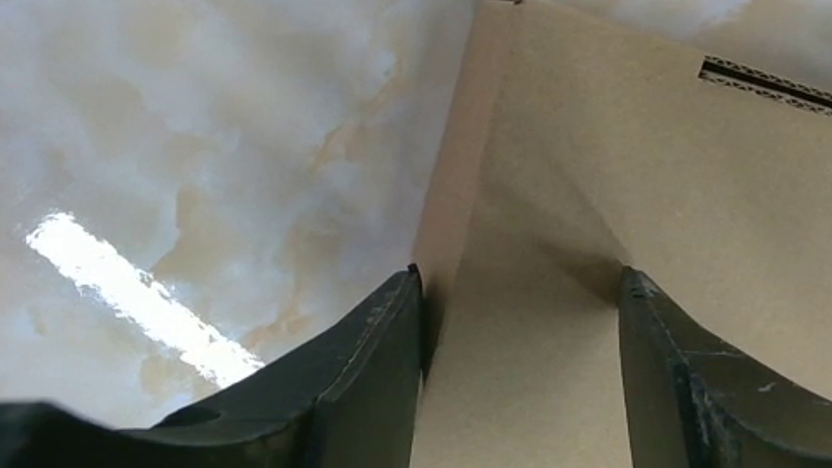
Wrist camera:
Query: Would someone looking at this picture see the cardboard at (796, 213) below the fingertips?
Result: no
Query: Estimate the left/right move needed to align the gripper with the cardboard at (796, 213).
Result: right 0.06 m
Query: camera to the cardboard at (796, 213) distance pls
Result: ~0.15 m
